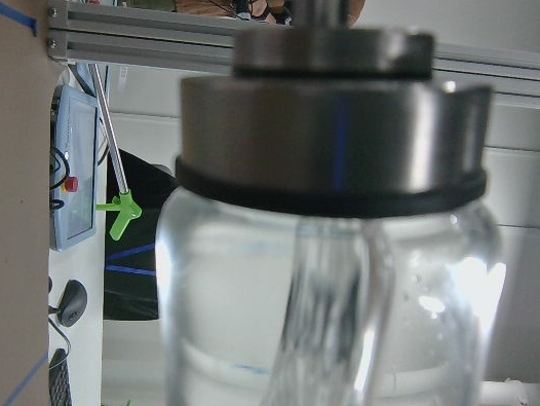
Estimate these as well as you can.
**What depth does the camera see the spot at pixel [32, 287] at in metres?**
0.550m

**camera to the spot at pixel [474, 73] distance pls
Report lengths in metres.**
0.585m

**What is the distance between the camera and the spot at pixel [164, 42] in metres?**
0.535m

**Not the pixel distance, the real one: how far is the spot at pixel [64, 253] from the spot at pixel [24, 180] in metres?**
0.494m

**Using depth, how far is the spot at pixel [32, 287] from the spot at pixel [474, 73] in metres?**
0.587m

